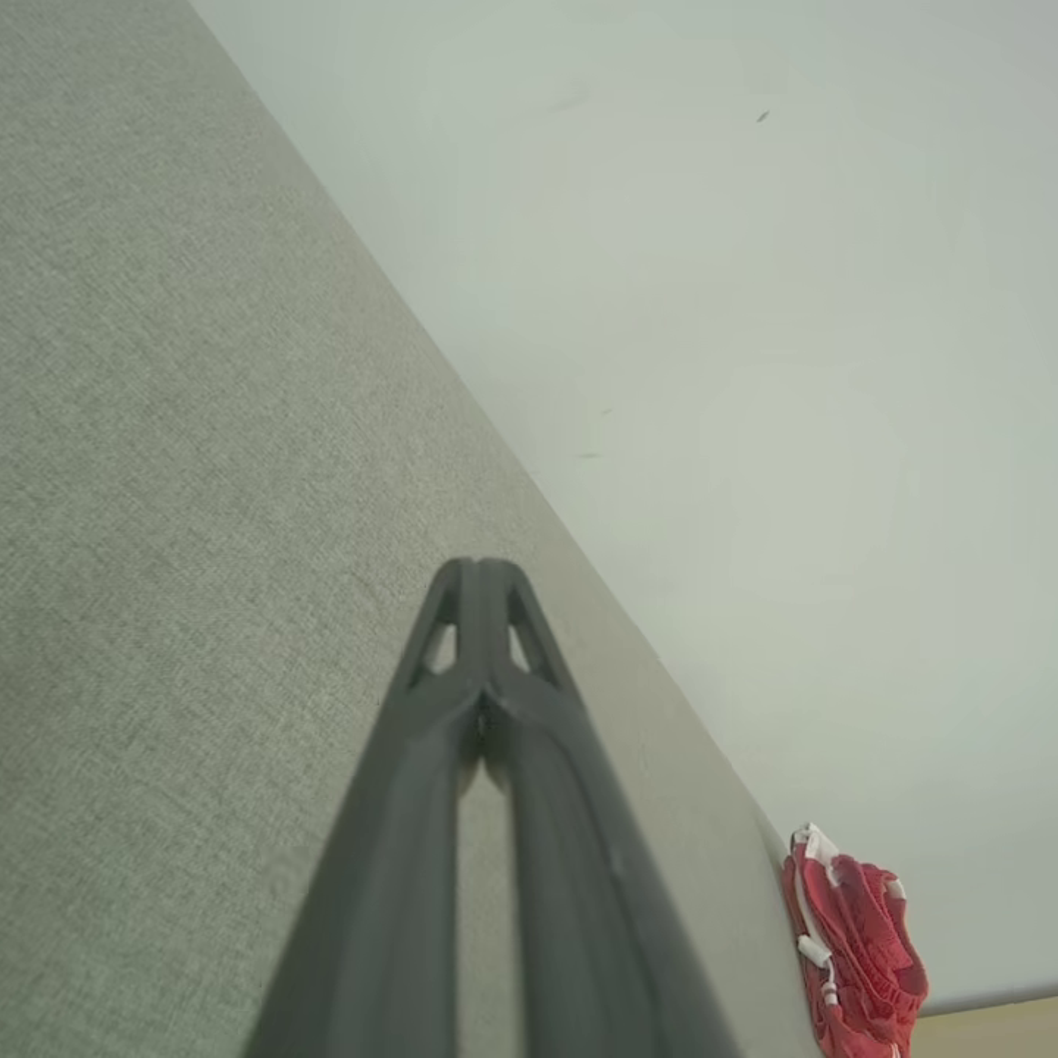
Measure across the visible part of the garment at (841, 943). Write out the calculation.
Actual size ≈ 8.7 cm
Edge pixels: (801, 953), (906, 929)
Apparent size = √((906 - 801)² + (953 - 929)²) = 108 px
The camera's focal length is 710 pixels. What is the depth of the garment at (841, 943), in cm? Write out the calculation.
Depth = focal length × actual size / apparent size = 710 × 8.7 / 108 = 57.2 cm
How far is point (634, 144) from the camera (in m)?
0.527
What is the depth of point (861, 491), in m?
0.659
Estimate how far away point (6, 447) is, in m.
0.175
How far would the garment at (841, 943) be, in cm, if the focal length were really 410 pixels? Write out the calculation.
Depth = focal length × actual size / apparent size = 410 × 8.7 / 108 = 33.0 cm
